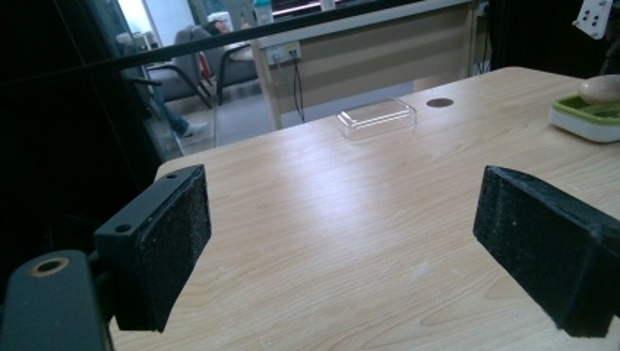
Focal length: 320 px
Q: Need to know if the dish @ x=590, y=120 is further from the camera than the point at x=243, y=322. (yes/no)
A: yes
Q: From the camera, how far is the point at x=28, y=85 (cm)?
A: roughly 102.6cm
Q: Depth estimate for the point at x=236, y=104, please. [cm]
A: roughly 294.9cm
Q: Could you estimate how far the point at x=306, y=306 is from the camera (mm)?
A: roughly 285mm
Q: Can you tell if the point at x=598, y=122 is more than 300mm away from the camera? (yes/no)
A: yes
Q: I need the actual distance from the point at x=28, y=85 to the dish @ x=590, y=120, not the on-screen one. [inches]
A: roughly 56.6in
